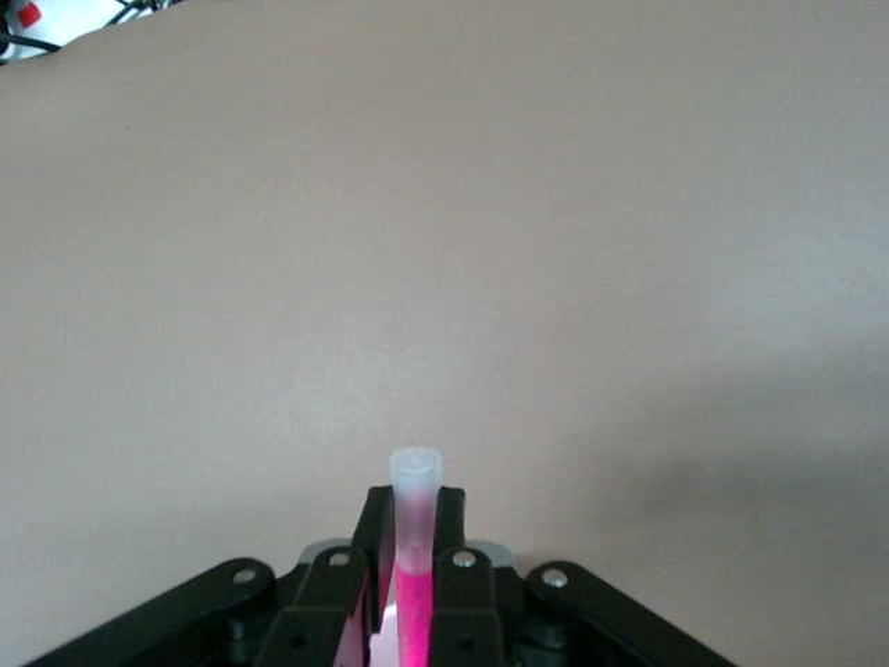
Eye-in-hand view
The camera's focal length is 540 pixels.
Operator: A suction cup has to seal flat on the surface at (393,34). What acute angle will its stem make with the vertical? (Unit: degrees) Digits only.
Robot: 0
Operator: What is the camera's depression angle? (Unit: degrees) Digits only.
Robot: 77
